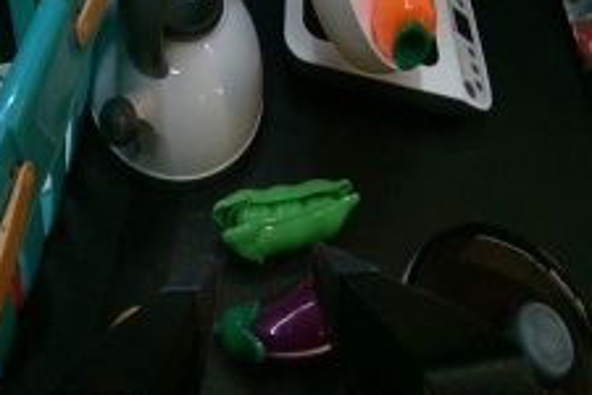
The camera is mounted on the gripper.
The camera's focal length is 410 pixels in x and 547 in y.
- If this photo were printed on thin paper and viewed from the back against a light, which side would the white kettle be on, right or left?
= right
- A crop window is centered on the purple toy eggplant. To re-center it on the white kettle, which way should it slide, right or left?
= left
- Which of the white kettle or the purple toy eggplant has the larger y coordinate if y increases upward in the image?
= the white kettle
